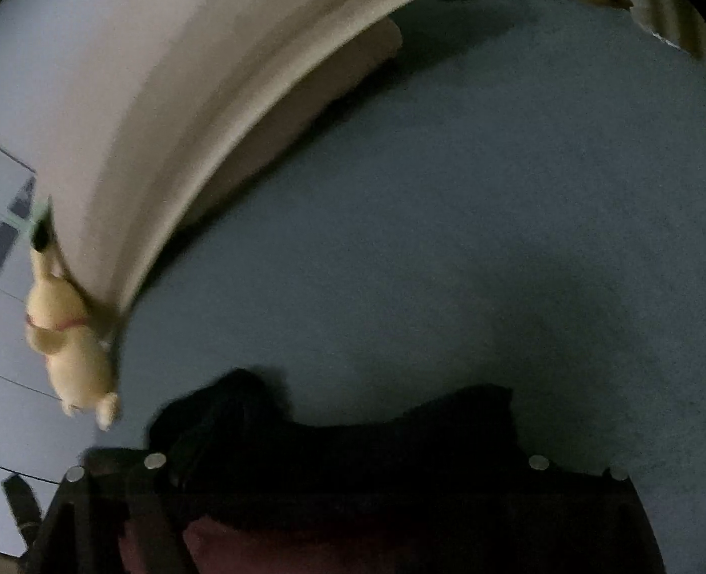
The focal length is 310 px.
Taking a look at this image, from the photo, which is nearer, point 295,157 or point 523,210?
point 523,210

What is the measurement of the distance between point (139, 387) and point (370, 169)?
1.611ft

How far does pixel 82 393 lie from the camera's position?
40.3 centimetres

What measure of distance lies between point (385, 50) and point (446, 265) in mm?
337

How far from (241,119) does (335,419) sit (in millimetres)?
340

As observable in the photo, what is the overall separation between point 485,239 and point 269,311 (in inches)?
8.34

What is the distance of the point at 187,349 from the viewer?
369 mm

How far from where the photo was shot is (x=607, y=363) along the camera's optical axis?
0.132 metres

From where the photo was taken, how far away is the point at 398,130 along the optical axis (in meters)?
0.333

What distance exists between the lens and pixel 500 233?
0.685ft

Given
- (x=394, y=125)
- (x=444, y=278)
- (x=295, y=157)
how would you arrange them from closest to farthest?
(x=444, y=278)
(x=394, y=125)
(x=295, y=157)

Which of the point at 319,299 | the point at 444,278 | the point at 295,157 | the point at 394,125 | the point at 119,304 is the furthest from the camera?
the point at 119,304

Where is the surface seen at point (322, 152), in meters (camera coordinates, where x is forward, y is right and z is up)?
(0.398, -0.040, 0.185)

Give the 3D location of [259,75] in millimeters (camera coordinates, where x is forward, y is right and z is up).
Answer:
(279, -101, 240)

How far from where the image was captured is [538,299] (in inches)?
6.86

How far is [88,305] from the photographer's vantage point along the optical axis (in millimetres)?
512

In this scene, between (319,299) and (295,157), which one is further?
(295,157)

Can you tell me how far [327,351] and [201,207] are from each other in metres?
0.340

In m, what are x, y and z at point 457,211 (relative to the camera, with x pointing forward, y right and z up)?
(0.239, 0.085, 0.062)

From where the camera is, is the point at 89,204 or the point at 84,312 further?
the point at 84,312

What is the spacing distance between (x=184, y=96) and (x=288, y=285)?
262 millimetres

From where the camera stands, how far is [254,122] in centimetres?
32.8

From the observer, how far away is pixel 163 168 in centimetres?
34.2
